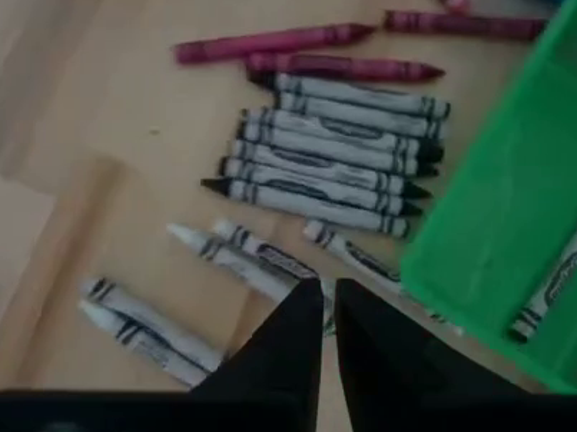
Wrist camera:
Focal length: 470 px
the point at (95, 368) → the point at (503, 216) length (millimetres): 191
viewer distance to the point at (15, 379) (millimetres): 190
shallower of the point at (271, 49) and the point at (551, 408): point at (551, 408)
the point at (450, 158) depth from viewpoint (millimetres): 213
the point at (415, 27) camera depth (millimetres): 218
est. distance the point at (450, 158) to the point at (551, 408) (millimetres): 191
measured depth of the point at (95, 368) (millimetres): 193
